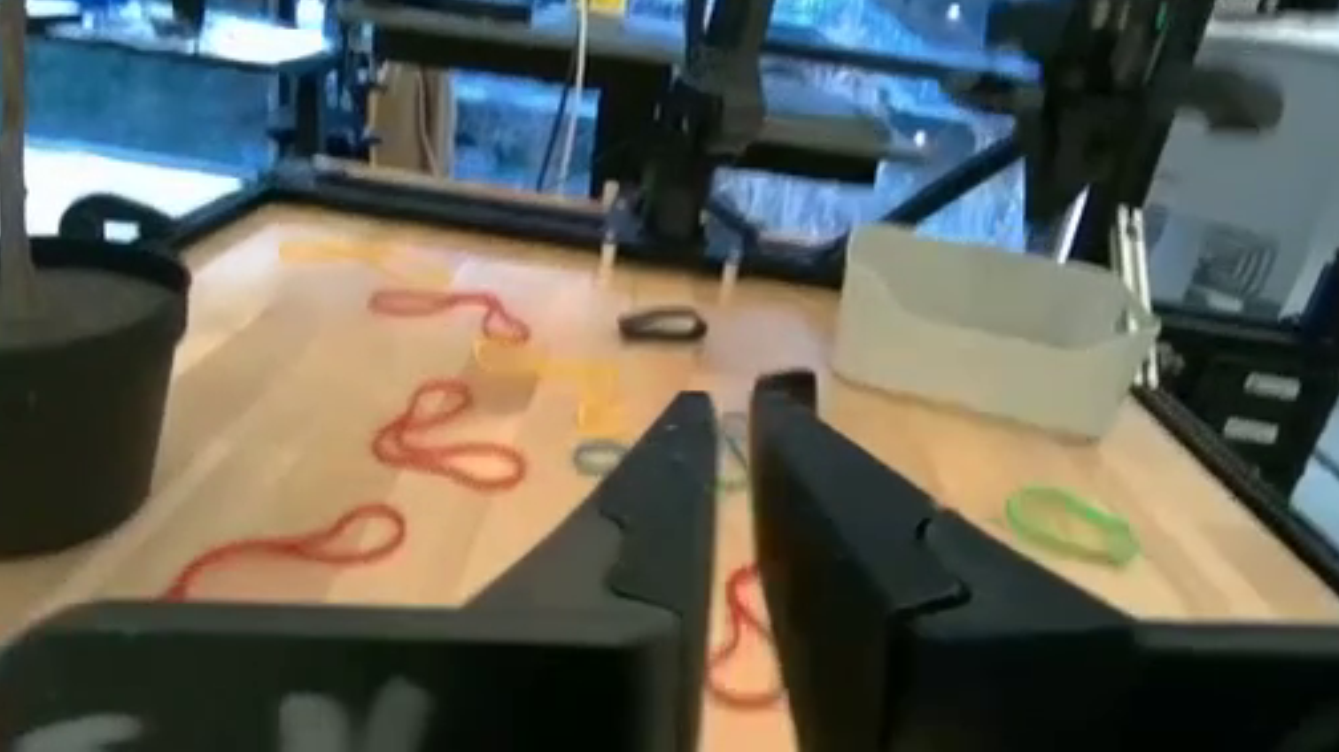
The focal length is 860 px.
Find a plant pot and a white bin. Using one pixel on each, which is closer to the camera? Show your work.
Plant pot: at (9, 407), depth: about 29.0 cm
White bin: at (1034, 370), depth: about 53.6 cm
Depths: 29.0 < 53.6
Answer: plant pot
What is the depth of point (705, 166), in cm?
74.5
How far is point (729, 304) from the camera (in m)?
0.70
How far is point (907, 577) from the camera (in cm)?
6.2
